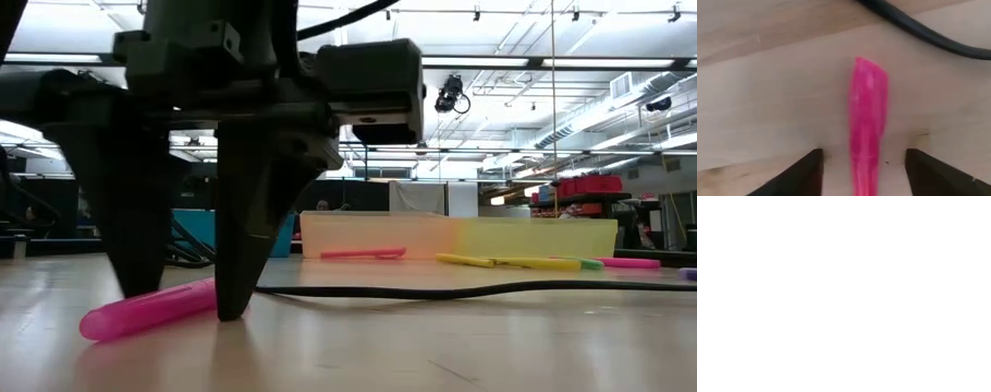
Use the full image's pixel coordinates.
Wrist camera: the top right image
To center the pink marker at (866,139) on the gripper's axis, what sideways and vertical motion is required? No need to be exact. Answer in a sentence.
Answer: For a straight-on approach to the pink marker at (866,139), shift the end effector 1 millimetre to the left and 14 millimetres up.
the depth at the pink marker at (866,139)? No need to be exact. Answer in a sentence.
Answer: The depth at the pink marker at (866,139) is 98 millimetres.
